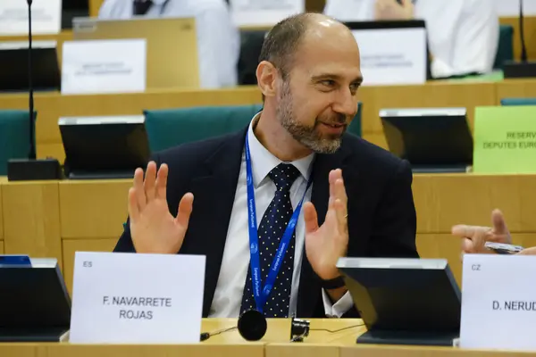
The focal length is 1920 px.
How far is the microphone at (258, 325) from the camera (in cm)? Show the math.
Opposite edges: (237, 325), (309, 325)
Physical size across the view ≈ 13.3 cm
Size in pixels = 309 − 237 = 72 px
Distance = focal length × physical size / size in pixels = 1920 × 13.3 / 72 = 354.7 cm
